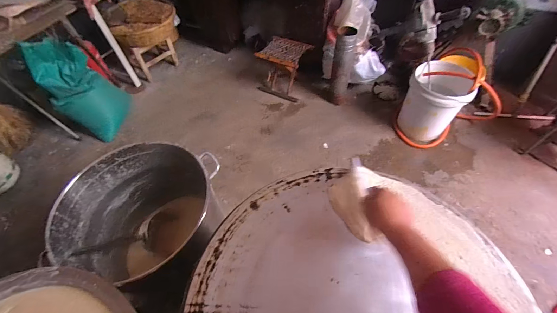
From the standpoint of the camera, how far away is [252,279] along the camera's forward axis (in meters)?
0.500

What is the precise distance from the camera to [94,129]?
1.610m

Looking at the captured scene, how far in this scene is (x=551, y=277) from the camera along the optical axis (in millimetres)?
1191

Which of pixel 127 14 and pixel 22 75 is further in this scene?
pixel 127 14

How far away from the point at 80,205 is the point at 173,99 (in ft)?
3.919

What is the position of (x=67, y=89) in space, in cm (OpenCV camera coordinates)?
(-116.1, -36.8, 141.8)

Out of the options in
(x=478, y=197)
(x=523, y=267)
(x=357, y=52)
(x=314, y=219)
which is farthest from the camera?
(x=357, y=52)

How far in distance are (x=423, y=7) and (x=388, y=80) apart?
21.34 inches

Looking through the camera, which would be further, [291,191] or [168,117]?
[168,117]

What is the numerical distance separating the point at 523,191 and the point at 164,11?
2.486 meters

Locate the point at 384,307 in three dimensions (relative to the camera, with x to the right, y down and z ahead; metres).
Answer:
(0.187, 0.268, 0.457)

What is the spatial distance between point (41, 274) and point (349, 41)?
5.285 ft

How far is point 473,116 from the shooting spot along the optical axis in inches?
65.15

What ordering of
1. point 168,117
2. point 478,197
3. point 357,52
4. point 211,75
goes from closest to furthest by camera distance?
point 478,197 < point 357,52 < point 168,117 < point 211,75

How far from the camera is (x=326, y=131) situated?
1636 millimetres

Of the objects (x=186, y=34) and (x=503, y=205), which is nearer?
(x=503, y=205)

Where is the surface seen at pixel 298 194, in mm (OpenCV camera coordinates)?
(46, 90, 612)

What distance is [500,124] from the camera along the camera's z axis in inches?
62.12

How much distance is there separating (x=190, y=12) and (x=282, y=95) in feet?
3.681

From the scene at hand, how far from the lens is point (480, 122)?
162.8 cm

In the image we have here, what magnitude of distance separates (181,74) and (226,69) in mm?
369

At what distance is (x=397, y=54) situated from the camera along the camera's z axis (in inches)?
65.77

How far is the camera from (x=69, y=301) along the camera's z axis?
0.541 m
